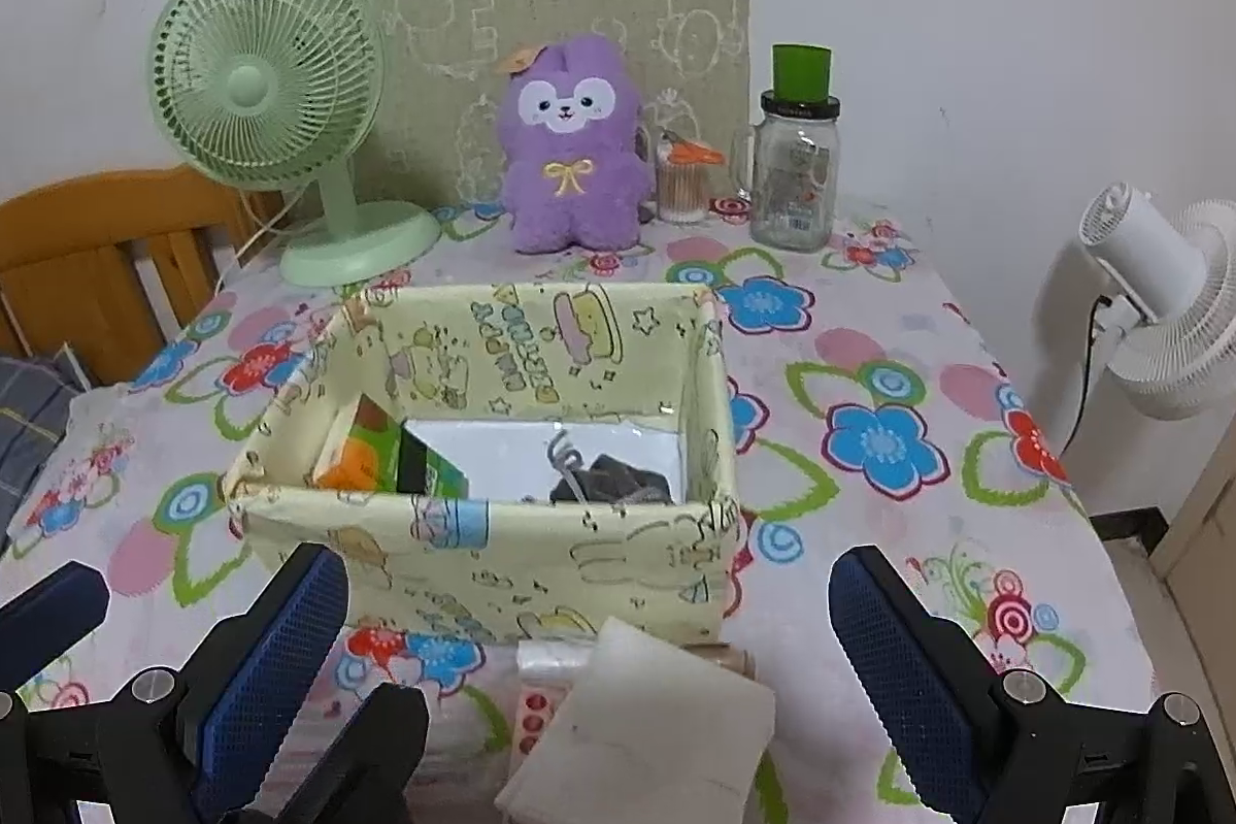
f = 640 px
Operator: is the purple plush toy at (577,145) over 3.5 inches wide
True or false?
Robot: True.
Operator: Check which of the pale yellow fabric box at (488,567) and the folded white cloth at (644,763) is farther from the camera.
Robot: The pale yellow fabric box.
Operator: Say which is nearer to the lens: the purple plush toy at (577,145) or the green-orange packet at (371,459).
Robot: The green-orange packet.
